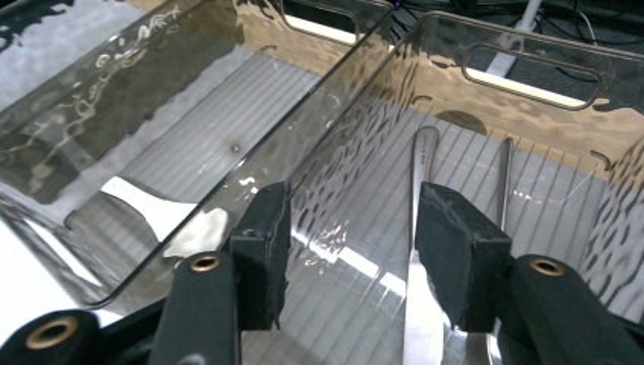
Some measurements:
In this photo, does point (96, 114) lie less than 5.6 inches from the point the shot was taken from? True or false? False.
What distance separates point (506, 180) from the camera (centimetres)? About 23 centimetres.
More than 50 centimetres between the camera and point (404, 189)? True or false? False.
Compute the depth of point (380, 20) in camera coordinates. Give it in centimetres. About 23 centimetres.
